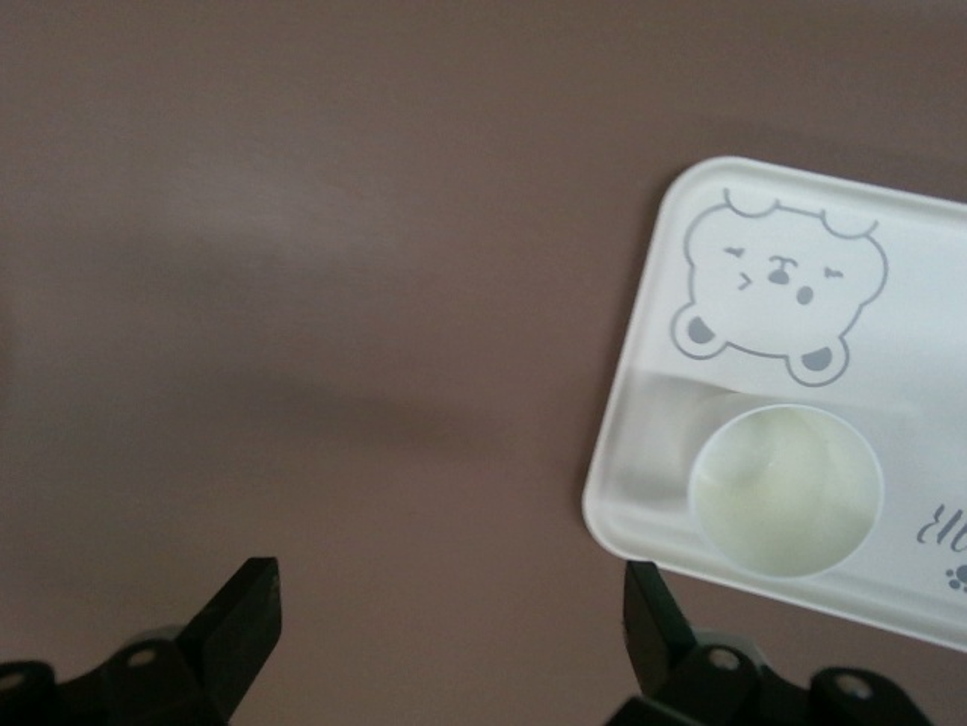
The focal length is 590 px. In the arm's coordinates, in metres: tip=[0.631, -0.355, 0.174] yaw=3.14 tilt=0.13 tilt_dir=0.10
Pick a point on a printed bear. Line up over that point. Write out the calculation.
Printed bear: pixel (778, 286)
Where the gripper would land: (511, 445)
Gap right in the image ~ 0.143 m
Gap up in the image ~ 0.088 m
Image right, in the arm's axes = (cos(yaw), sin(yaw)) = (cos(3.14), sin(3.14)) = (-1.000, 0.002)
Image up, in the arm's axes = (-sin(yaw), cos(yaw)) = (-0.002, -1.000)
Move = gap right * image right + gap up * image up = 0.143 * (-1.000, 0.002) + 0.088 * (-0.002, -1.000) = (-0.143, -0.088) m
New position = tip + move = (0.631, -0.355) + (-0.143, -0.088) = (0.488, -0.443) m
Distance to move = sqrt((-0.143)**2 + (-0.088)**2) = 0.168 m
Lined up to begin with (within 0.02 m)? 0.168 >= 0.02, so no
